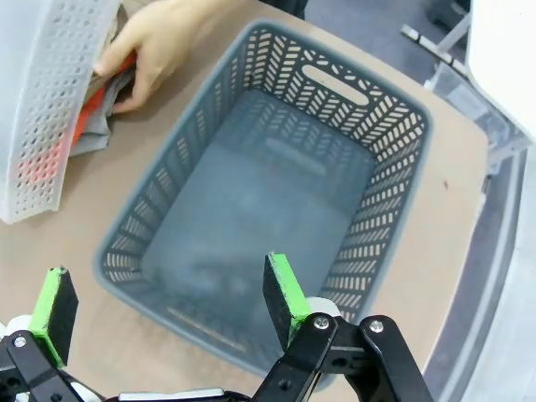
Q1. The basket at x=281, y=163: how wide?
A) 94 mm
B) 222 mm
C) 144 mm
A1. B)

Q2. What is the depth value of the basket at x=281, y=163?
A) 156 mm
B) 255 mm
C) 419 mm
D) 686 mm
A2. C)

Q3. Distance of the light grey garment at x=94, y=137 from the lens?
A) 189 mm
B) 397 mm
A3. B)

